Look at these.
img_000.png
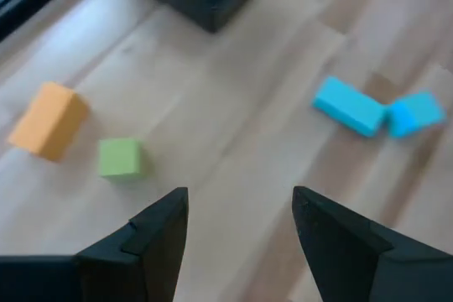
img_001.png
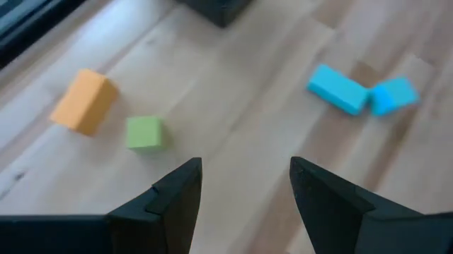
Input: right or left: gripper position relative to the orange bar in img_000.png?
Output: right
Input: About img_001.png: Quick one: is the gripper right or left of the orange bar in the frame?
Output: right
